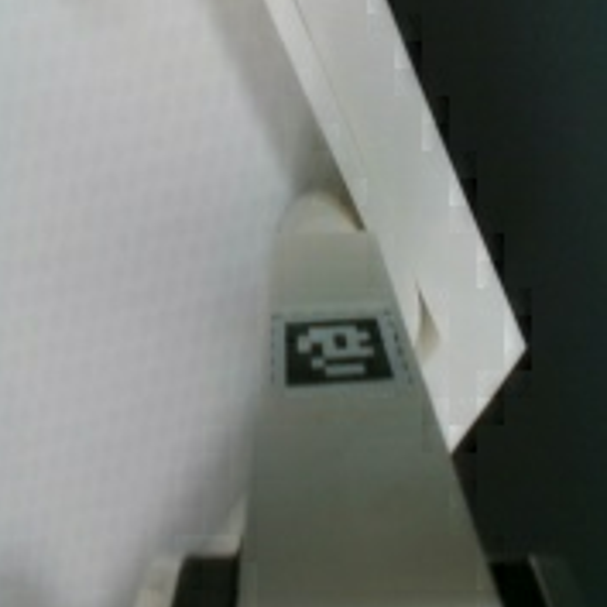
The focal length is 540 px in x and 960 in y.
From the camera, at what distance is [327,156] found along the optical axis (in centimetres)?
18.6

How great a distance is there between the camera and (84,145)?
18.2cm

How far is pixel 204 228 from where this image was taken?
0.618ft

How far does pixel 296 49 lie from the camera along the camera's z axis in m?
0.155

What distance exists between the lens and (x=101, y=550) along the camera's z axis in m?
0.206

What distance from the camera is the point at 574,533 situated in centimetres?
21.6

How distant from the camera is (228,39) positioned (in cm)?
17.9

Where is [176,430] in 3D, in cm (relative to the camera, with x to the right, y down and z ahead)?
(-4.6, 2.6, 20.0)

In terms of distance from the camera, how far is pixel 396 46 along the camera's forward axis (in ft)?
0.513

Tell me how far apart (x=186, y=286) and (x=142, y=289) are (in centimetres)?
1.5

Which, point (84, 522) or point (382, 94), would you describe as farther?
point (84, 522)

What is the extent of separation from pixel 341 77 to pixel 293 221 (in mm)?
33

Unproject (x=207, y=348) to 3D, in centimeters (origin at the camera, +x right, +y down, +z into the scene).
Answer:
(-3.4, 0.9, 19.5)

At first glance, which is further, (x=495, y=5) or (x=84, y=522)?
(x=84, y=522)

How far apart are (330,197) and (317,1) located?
41 mm

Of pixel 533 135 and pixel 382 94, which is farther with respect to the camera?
pixel 533 135

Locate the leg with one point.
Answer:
(358,447)

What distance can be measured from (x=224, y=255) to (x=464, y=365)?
8.4cm
